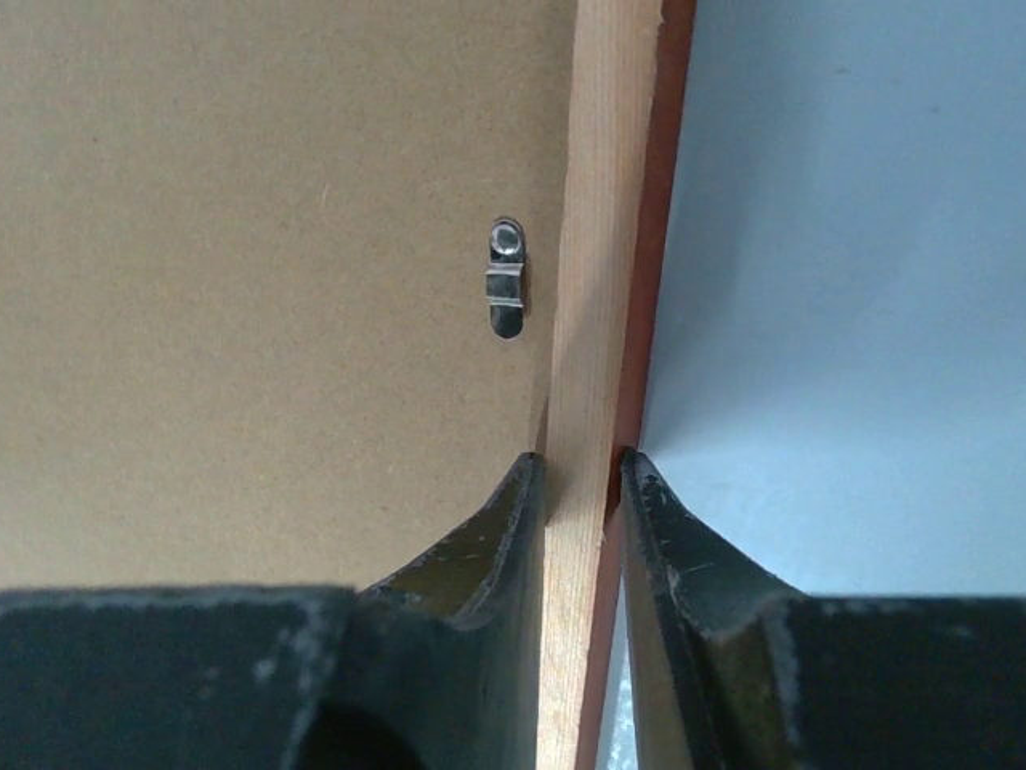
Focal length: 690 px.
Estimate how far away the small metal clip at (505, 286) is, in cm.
14.6
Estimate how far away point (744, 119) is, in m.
0.123
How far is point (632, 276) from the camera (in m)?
0.134
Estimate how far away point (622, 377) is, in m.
0.141
